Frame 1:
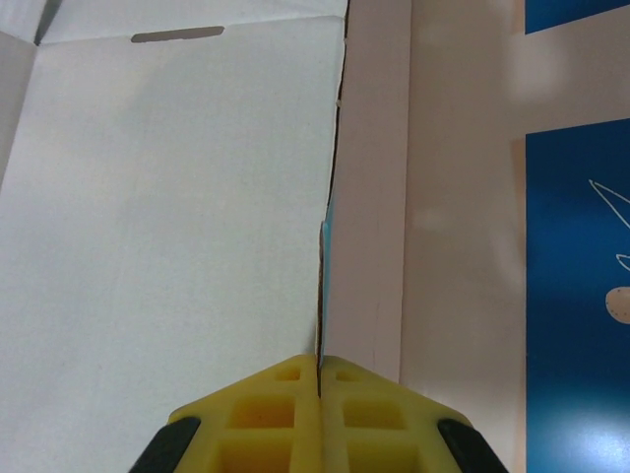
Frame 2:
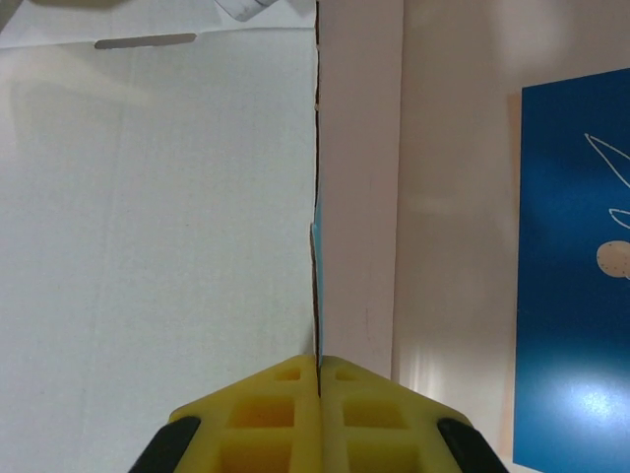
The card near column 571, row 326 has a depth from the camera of 39.5 cm.
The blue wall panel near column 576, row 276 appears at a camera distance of 39.6 cm.
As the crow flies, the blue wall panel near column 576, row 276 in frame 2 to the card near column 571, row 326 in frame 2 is 5.1 cm.
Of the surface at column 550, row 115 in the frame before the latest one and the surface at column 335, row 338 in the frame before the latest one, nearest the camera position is the surface at column 335, row 338 in the frame before the latest one.
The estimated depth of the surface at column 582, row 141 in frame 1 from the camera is 41.2 cm.
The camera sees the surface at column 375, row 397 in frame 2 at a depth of 7.4 cm.
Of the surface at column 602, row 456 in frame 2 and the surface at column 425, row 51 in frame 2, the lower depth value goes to the surface at column 602, row 456 in frame 2.
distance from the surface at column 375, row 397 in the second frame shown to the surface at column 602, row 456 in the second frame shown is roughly 44.6 cm
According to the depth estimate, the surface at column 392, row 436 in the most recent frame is 6.2 cm from the camera.
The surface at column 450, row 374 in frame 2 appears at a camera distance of 46.0 cm.
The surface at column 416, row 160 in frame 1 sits 51.8 cm from the camera.
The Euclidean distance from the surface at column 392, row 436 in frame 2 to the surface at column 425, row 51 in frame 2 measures 53.1 cm.
